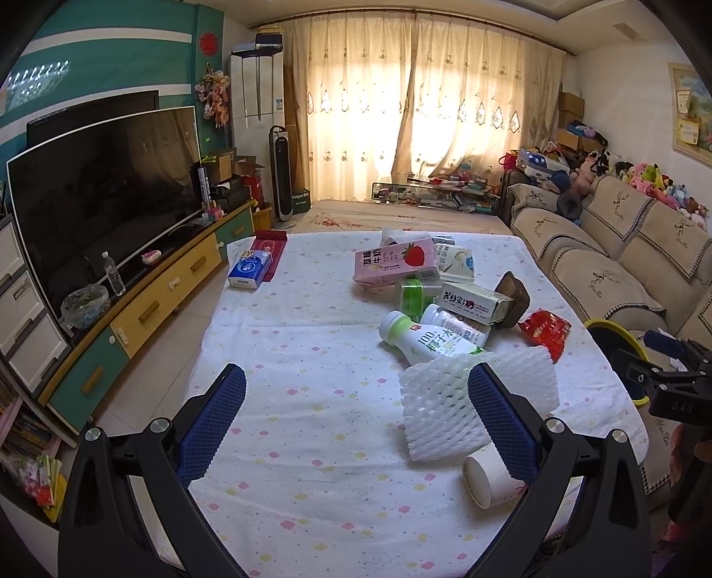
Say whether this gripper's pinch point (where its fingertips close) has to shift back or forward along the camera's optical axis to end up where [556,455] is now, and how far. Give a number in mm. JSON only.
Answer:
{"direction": "back", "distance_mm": 82}

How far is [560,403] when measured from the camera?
247 mm

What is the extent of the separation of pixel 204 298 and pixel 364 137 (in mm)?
2229

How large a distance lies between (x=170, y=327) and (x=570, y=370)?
1750 mm

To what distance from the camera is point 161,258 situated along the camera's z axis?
4.179 ft

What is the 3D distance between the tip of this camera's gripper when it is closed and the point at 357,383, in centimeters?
17.6

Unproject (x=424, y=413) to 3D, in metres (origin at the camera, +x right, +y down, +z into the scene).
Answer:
(0.062, 0.105, 0.217)

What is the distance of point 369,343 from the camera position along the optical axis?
0.343m

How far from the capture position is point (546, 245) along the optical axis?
1425 mm

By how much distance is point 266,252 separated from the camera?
472mm

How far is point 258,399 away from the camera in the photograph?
0.271 m

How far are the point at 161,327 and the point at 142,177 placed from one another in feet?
3.100

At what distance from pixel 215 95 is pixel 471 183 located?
2.571 m

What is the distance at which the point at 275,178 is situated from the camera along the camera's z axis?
2.313 meters

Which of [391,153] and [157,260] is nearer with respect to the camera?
[157,260]

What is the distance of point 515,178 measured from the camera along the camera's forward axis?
6.663ft

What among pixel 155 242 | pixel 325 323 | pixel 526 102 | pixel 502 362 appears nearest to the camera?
pixel 502 362

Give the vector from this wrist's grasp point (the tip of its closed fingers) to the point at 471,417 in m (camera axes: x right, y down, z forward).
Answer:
(0.103, 0.074, 0.075)

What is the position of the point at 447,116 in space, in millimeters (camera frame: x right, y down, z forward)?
(976, -1827, 2283)

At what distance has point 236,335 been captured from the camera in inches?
13.77

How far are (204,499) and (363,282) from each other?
0.358 meters

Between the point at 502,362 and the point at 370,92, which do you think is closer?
the point at 502,362

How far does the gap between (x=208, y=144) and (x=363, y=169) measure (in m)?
1.636

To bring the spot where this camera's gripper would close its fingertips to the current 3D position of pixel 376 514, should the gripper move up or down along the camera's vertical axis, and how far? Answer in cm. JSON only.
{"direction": "down", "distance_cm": 15.3}

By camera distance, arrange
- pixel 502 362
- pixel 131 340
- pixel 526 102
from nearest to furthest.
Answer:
pixel 502 362 < pixel 131 340 < pixel 526 102

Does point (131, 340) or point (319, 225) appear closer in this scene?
point (131, 340)

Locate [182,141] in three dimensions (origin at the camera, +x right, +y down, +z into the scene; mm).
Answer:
(-1231, -1097, 1464)
